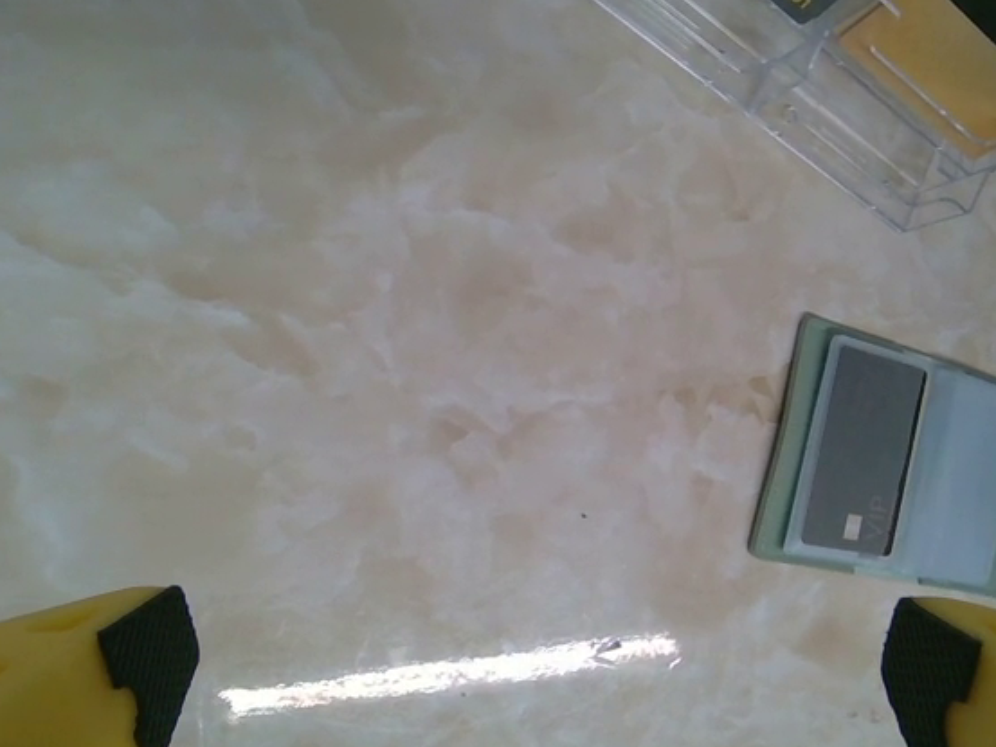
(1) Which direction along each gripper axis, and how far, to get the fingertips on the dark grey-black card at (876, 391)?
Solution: right: 14.7 centimetres / down: 7.2 centimetres / forward: 20.5 centimetres
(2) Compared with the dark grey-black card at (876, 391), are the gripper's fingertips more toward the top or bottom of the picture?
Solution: bottom
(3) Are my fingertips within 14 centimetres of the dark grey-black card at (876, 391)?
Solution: no
